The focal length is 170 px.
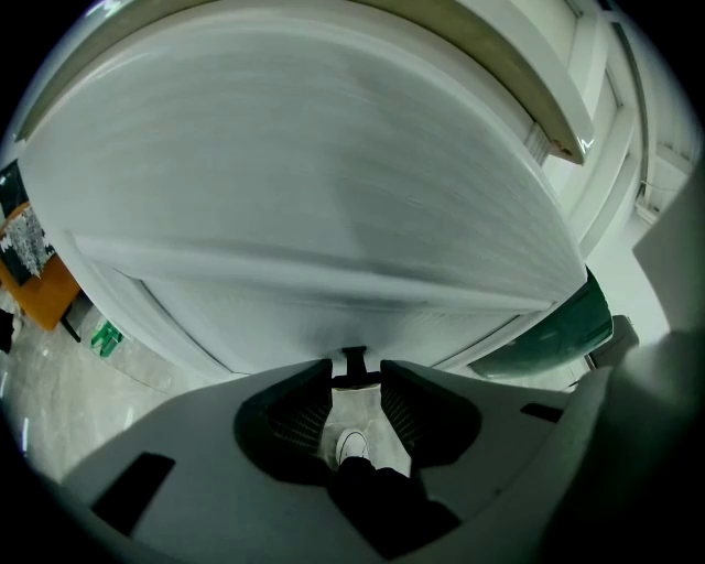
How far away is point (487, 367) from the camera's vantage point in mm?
715

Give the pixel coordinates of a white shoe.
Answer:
(353, 447)
